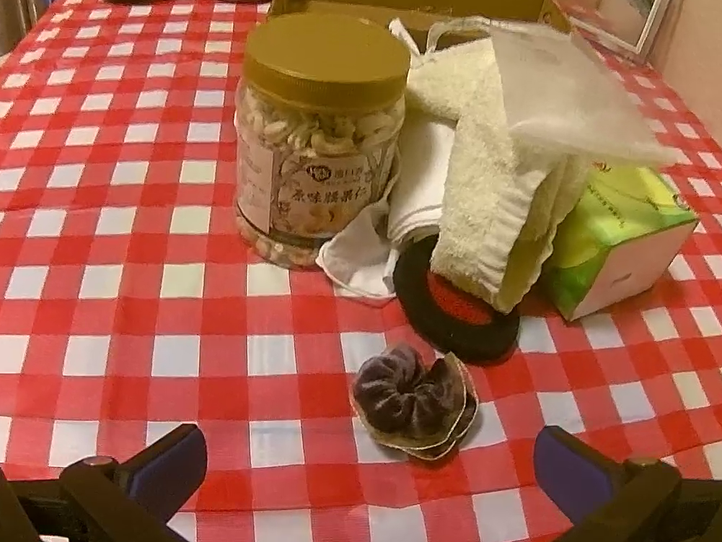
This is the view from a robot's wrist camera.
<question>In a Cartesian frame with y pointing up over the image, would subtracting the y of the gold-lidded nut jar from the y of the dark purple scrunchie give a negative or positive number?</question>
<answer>Negative</answer>
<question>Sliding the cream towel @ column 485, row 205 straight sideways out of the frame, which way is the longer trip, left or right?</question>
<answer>Left</answer>
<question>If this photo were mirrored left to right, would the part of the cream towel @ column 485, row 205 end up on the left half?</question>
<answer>Yes</answer>
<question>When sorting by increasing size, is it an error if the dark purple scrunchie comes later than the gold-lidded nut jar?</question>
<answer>Yes</answer>
